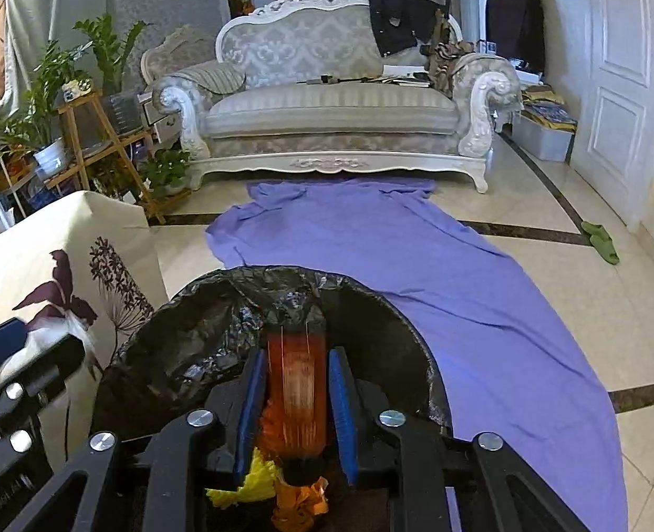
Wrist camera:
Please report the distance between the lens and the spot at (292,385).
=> Roughly 0.4 feet.
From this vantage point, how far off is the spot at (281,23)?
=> Roughly 5.5 feet.
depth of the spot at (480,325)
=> Roughly 2.9 feet.
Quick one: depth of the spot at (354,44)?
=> Roughly 5.5 feet.
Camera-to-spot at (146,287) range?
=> Roughly 1.5 feet.
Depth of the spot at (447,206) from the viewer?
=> Roughly 4.7 feet.
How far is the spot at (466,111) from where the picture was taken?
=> Roughly 4.3 feet.
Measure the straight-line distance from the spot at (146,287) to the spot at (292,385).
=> Roughly 1.4 feet.
